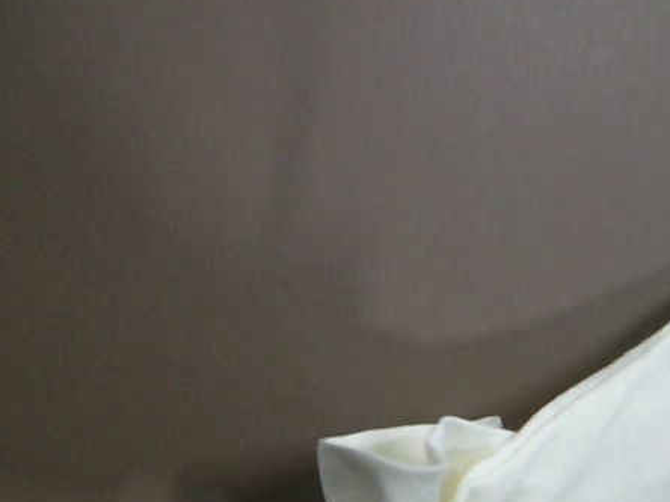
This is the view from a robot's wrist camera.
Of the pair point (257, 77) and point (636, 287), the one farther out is point (636, 287).
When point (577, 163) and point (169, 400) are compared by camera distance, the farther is point (577, 163).
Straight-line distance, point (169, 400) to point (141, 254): 39mm.
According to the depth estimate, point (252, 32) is 188mm from the camera.
